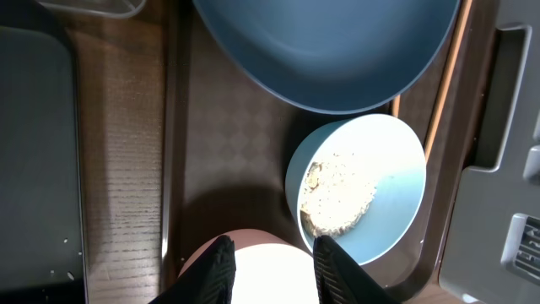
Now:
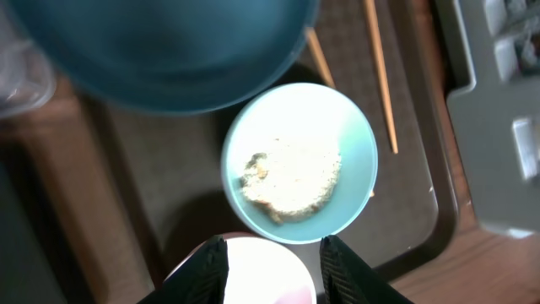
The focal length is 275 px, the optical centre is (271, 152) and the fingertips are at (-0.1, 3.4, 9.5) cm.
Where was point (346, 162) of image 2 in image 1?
[382, 198]
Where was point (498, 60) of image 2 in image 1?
[528, 159]
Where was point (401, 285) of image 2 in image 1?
out of view
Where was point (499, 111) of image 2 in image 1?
[505, 200]
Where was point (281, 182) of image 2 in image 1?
[326, 198]
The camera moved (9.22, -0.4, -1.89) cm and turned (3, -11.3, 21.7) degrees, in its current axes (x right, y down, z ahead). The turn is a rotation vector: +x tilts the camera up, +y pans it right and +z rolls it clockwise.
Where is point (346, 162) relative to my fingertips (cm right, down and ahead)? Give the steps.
Same point in image 1: (382, 198)
Lens distortion: small
With the camera's turn undone = (382, 198) rotated by (-3, 11.3, -21.7) degrees = (465, 158)
Parallax in x = 465 - 346 = 119 px
Pixels from centre = 465 - 271 = 194 px
Depth = (focal length × move right - pixels from centre × move ahead) / parallax = (275 × 9.22 - 194 × (-1.89)) / 119 = (2535.5 - (-366.66)) / 119 = 2902.16 / 119 = 24.4 cm
Right of the camera = (x - centre x) × depth / focal length = (346 - 271) × 24.4 / 275 = 6.7 cm
Down from the camera = (y - centre y) × depth / focal length = (162 - 152) × 24.4 / 275 = 0.9 cm
Offset = (right, down, depth) - fingertips = (6.7, 0.9, 24.4) - (-0.1, 3.4, 9.5) = (6.8, -2.5, 14.9) cm
Would the fingertips close on that exact spot? no
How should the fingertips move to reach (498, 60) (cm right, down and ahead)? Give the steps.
Same point in image 1: (528, 159)
Lens distortion: small
With the camera's turn undone = (528, 159) rotated by (-3, 11.3, -21.7) degrees = (632, 46)
Parallax in x = 632 - 498 = 134 px
Pixels from centre = 632 - 271 = 361 px
Depth = (focal length × move right - pixels from centre × move ahead) / parallax = (275 × 9.22 - 361 × (-1.89)) / 134 = (2535.5 - (-682.29)) / 134 = 3217.79 / 134 = 24.0 cm
Right of the camera ≈ 20.0 cm
Down from the camera ≈ -8.2 cm
Offset = (right, down, depth) - fingertips = (20.0, -8.2, 24.0) - (-0.1, 3.4, 9.5) = (20.1, -11.6, 14.5) cm
Would the fingertips close on that exact spot? no
